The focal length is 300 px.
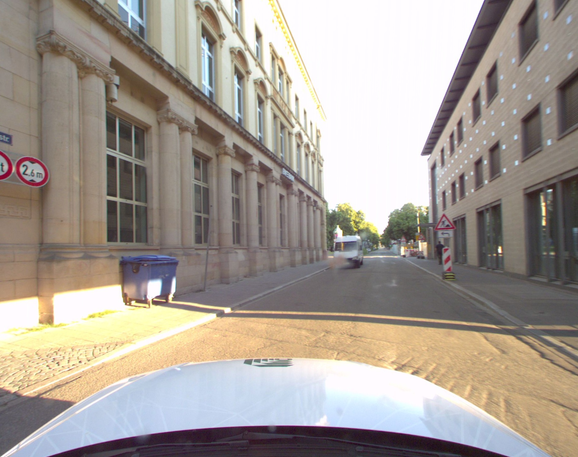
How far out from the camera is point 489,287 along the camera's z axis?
34.2 ft

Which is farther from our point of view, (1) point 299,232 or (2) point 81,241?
(1) point 299,232

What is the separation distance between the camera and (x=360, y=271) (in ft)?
62.4

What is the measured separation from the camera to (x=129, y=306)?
7469mm

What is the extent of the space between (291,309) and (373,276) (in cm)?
887

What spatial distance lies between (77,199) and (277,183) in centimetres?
1393

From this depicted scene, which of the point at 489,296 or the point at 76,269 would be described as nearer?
the point at 76,269

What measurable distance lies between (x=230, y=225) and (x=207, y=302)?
5180 millimetres

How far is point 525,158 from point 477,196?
242 inches

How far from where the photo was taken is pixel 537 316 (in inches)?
257

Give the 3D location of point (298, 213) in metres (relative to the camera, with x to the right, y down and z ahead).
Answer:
(0.54, -1.13, 24.00)

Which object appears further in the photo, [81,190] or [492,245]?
[492,245]

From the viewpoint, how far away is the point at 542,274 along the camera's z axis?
11.4m

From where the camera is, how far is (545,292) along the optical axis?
8.96 meters

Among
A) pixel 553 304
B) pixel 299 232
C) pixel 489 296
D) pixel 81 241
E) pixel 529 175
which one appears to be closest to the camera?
pixel 81 241

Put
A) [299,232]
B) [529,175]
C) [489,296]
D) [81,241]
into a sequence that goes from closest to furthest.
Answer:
[81,241] → [489,296] → [529,175] → [299,232]

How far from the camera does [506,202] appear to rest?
1374 centimetres

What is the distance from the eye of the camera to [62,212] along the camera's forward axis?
5895mm

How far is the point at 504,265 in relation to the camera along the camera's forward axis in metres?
14.0

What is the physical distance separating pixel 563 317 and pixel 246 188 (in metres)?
13.1

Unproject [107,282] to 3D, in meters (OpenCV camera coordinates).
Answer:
(-4.38, 1.28, 6.69)

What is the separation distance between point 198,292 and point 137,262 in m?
2.90

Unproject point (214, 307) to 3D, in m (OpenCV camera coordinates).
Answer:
(-2.06, 2.12, 7.83)
